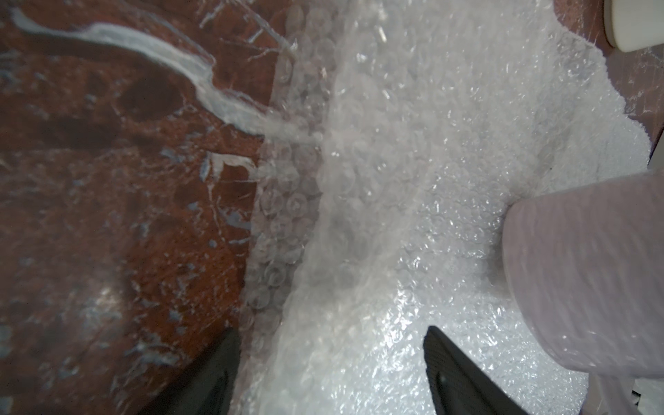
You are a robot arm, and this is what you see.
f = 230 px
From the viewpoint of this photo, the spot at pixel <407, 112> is 11.9 centimetres away.
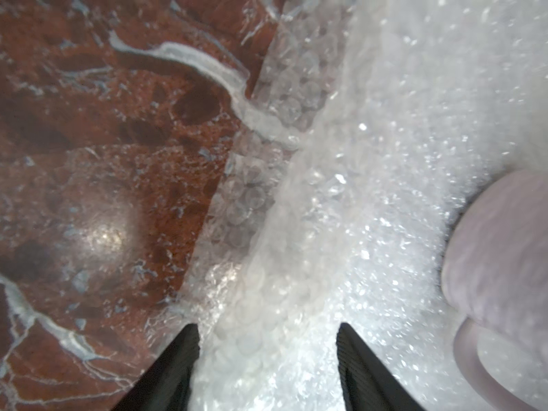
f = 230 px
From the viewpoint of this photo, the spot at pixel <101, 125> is 7.8 centimetres away.
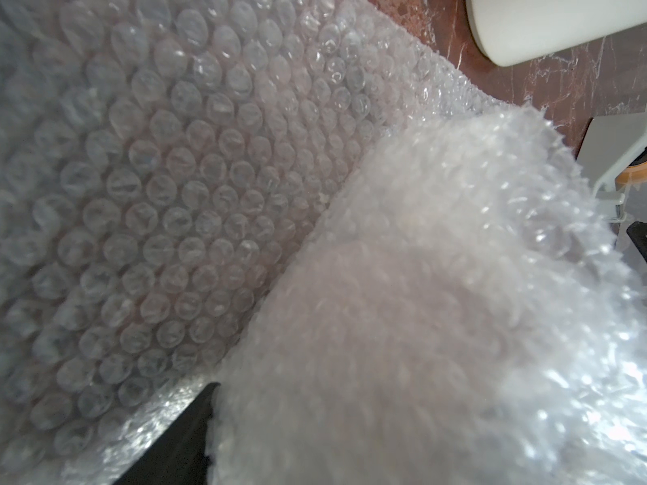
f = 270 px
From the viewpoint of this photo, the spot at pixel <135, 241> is 8.7 centimetres away.
